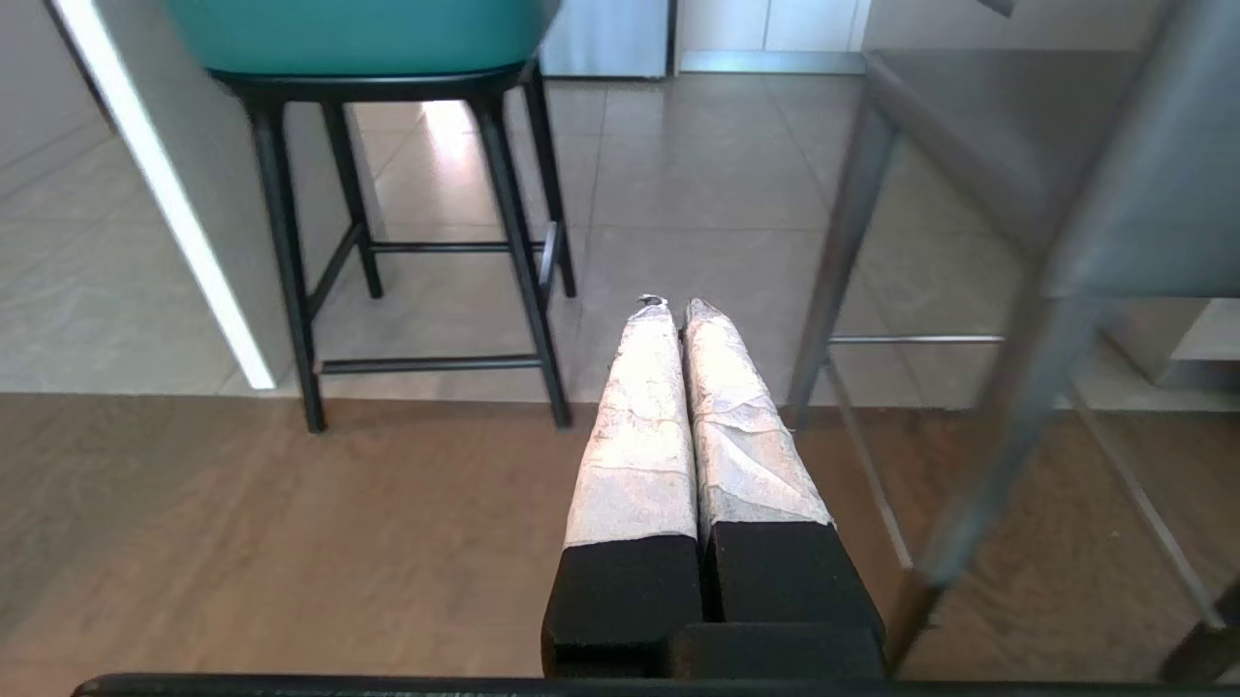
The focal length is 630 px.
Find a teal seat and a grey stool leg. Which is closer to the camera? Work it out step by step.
Teal seat: pixel (256, 37), depth ≈ 62.2 cm
Grey stool leg: pixel (828, 287), depth ≈ 84.8 cm
Compare the depths: 62.2 < 84.8
Closer to the camera: teal seat
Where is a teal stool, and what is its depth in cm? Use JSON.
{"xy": [329, 51], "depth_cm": 63.5}
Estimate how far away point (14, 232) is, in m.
1.501
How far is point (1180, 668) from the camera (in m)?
0.713
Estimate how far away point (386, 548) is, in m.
0.859
